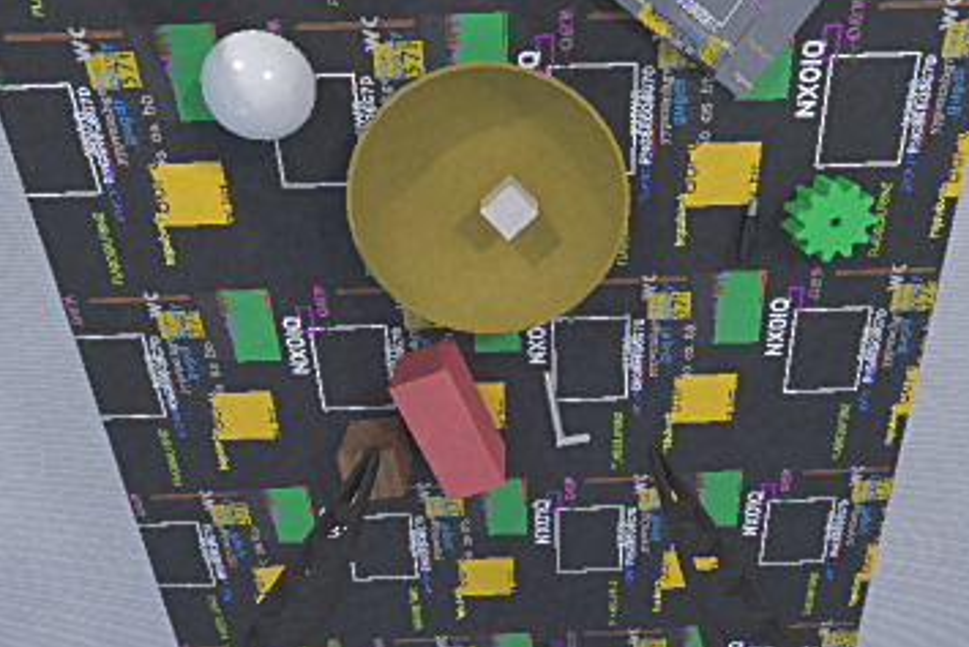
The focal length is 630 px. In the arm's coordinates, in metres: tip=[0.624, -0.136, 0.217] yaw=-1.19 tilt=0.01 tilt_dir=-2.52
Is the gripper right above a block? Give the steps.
Block: at (509, 208)
Where the gripper would land: (512, 198)
Gap right in the image ≈ -0.003 m
Gap up in the image ≈ -0.006 m
Image right, in the arm's axes = (cos(yaw), sin(yaw)) = (cos(-1.19), sin(-1.19)) = (0.372, -0.928)
Image up, in the arm's axes = (-sin(yaw), cos(yaw)) = (0.928, 0.372)
Move = gap right × image right + gap up × image up = -0.003 × (0.372, -0.928) + (-0.006) × (0.928, 0.372) = (-0.007, 0.001) m
New position = tip + move = (0.624, -0.136) + (-0.007, 0.001) = (0.617, -0.135) m
Distance to move = √((-0.007)² + 0.001²) = 0.007 m
Lined up (within 0.02 m)? 0.007 < 0.02, so yes
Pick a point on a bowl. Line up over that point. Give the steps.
Bowl: at (451, 176)
Where the gripper would land: (512, 198)
Gap right in the image ≈ -0.041 m
Gap up in the image ≈ 0.009 m
Image right, in the arm's axes = (cos(yaw), sin(yaw)) = (cos(-1.19), sin(-1.19)) = (0.372, -0.928)
Image up, in the arm's axes = (-sin(yaw), cos(yaw)) = (0.928, 0.372)
Move = gap right × image right + gap up × image up = -0.041 × (0.372, -0.928) + 0.009 × (0.928, 0.372) = (-0.007, 0.041) m
New position = tip + move = (0.624, -0.136) + (-0.007, 0.041) = (0.617, -0.095) m
Distance to move = √((-0.007)² + 0.041²) = 0.042 m
Lined up already (within 0.02 m)? 0.042 ≥ 0.02, so no
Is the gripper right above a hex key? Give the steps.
Hex key: at (555, 413)
Where the gripper would land: (512, 198)
Gap right in the image ≈ 0.033 m
Gap up in the image ≈ -0.182 m
Image right, in the arm's axes = (cos(yaw), sin(yaw)) = (cos(-1.19), sin(-1.19)) = (0.372, -0.928)
Image up, in the arm's axes = (-sin(yaw), cos(yaw)) = (0.928, 0.372)
Move = gap right × image right + gap up × image up = 0.033 × (0.372, -0.928) + (-0.182) × (0.928, 0.372) = (-0.157, -0.098) m
New position = tip + move = (0.624, -0.136) + (-0.157, -0.098) = (0.467, -0.234) m
Distance to move = √((-0.157)² + (-0.098)²) = 0.185 m
Lined up (within 0.02 m)? 0.185 ≥ 0.02, so no
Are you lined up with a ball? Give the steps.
Ball: at (257, 85)
Where the gripper would land: (512, 198)
Gap right in the image ≈ -0.139 m
Gap up in the image ≈ 0.074 m
Image right, in the arm's axes = (cos(yaw), sin(yaw)) = (cos(-1.19), sin(-1.19)) = (0.372, -0.928)
Image up, in the arm's axes = (-sin(yaw), cos(yaw)) = (0.928, 0.372)
Move = gap right × image right + gap up × image up = -0.139 × (0.372, -0.928) + 0.074 × (0.928, 0.372) = (0.017, 0.157) m
New position = tip + move = (0.624, -0.136) + (0.017, 0.157) = (0.641, 0.021) m
Distance to move = √(0.017² + 0.157²) = 0.158 m
Lined up (within 0.02 m)? 0.158 ≥ 0.02, so no
